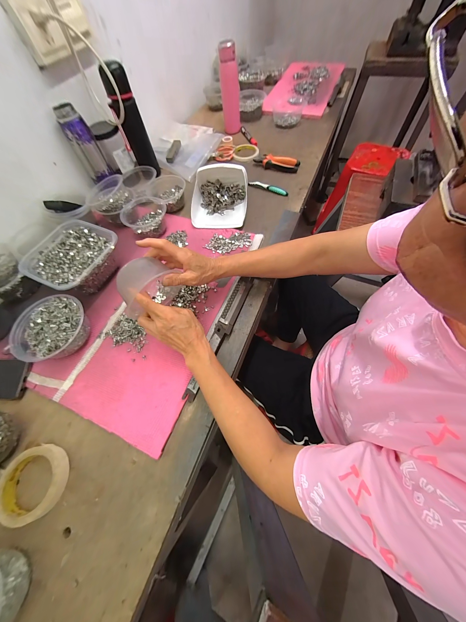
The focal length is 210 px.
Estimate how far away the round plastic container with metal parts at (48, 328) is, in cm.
42.1
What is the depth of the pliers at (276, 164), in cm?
68.9
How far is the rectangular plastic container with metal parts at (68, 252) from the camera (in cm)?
49.2
